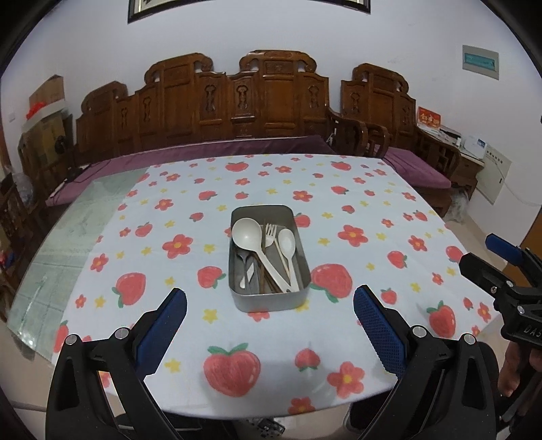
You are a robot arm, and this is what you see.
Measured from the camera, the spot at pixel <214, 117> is 122.7 cm away.
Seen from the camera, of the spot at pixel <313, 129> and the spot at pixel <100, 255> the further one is the spot at pixel <313, 129>.
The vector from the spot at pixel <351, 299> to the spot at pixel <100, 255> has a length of 55.9 cm.
